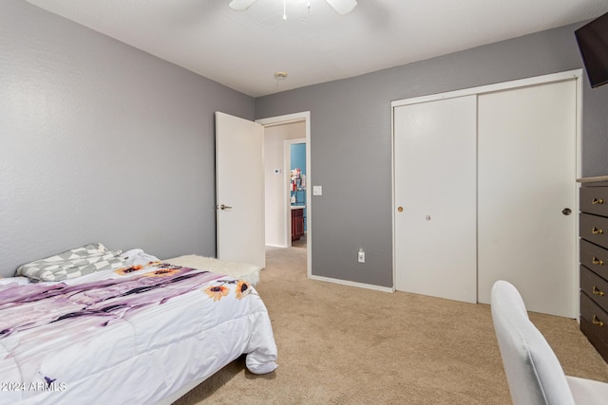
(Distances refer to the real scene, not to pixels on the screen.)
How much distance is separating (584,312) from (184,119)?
12.6 ft

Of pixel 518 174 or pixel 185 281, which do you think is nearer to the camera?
pixel 185 281

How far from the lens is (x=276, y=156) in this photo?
239 inches

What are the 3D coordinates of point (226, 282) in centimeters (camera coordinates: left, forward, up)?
(48, 182, -49)

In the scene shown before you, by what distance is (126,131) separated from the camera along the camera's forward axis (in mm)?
2600

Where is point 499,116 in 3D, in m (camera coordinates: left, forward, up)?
(-1.79, 2.70, 0.79)

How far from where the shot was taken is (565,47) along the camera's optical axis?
93.7 inches

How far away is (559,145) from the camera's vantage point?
8.11 ft

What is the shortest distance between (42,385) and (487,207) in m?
3.20

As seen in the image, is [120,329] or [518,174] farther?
[518,174]

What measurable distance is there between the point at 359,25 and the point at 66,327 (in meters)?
2.65

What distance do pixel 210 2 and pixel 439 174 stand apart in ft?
8.13

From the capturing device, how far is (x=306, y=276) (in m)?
3.84

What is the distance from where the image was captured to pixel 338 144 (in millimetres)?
3486

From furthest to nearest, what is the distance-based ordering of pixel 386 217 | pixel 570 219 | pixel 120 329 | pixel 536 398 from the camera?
pixel 386 217, pixel 570 219, pixel 120 329, pixel 536 398

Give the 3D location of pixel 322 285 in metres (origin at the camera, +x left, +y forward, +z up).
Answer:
(-0.22, 3.48, -0.98)

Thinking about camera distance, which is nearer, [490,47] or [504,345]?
[504,345]

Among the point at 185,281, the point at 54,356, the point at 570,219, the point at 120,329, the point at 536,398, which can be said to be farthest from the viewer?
the point at 570,219

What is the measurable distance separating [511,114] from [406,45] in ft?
3.74

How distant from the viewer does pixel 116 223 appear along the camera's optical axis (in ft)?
8.27

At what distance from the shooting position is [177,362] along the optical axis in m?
1.39

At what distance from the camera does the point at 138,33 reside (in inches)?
96.0

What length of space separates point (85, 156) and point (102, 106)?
0.45 metres
